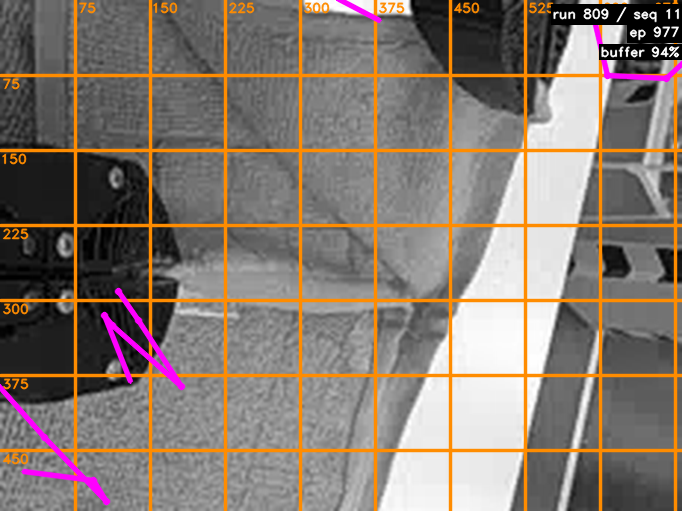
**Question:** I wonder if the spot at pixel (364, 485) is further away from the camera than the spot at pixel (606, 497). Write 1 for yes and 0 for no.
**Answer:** 0

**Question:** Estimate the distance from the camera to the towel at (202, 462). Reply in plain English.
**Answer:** From the viewpoint of this photo, the towel at (202, 462) is 24.5 cm away.

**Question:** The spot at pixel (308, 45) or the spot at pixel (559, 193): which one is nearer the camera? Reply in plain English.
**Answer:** Of the spot at pixel (308, 45) and the spot at pixel (559, 193), the lower depth value goes to the spot at pixel (308, 45).

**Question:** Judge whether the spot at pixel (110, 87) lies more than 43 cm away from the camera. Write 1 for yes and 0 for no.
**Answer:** 0

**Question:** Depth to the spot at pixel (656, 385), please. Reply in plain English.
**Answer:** As far as I can tell, the spot at pixel (656, 385) is 372.4 cm from the camera.

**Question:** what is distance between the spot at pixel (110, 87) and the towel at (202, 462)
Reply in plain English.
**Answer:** distance from the spot at pixel (110, 87) to the towel at (202, 462) is roughly 13.7 cm

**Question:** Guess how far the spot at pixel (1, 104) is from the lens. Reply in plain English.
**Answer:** The z-distance from the camera to the spot at pixel (1, 104) is 18.7 cm.

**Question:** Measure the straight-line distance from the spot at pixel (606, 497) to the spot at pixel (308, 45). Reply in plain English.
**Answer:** The distance of the spot at pixel (606, 497) from the spot at pixel (308, 45) is about 347.3 cm.

